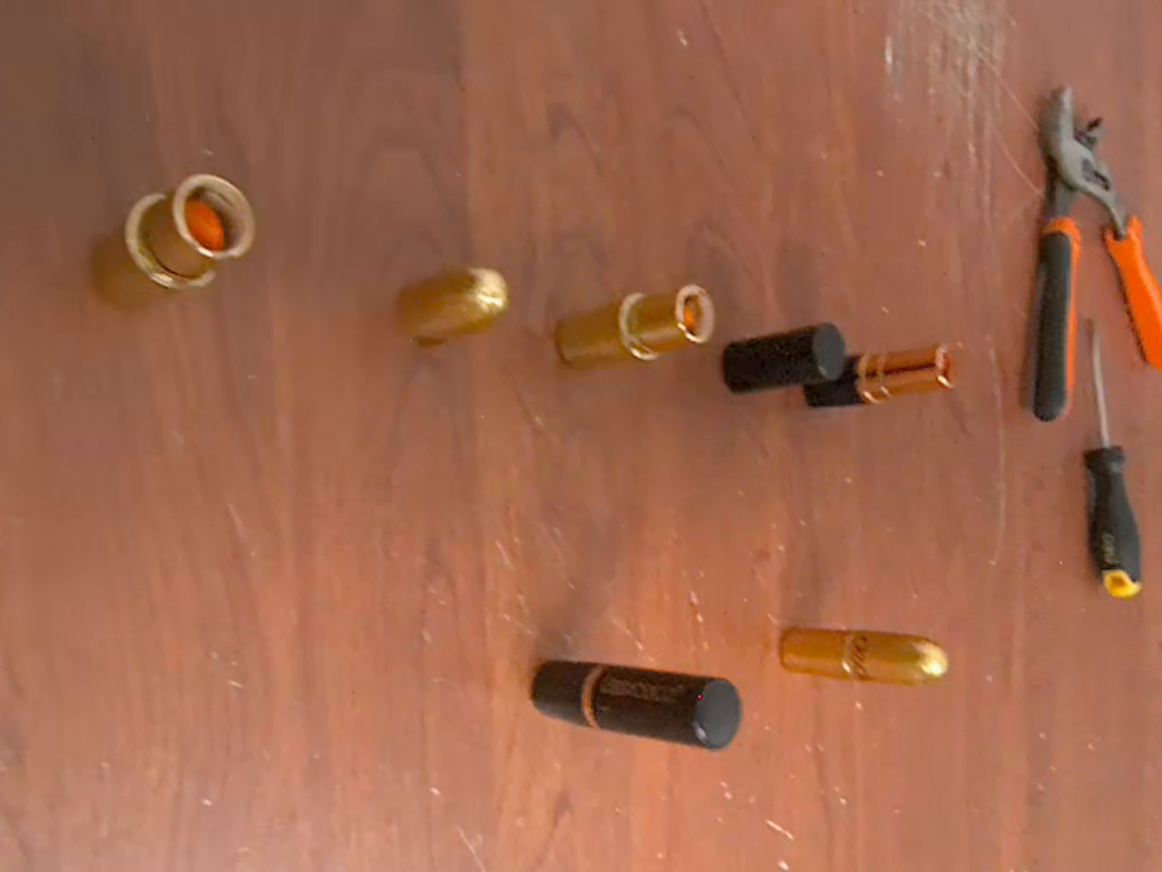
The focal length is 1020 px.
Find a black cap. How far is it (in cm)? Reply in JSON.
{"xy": [781, 360], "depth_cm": 39.4}
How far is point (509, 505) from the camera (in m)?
0.341
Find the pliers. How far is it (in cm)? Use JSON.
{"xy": [1065, 139], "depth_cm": 58.4}
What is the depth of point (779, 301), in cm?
43.4
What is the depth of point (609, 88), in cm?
36.9
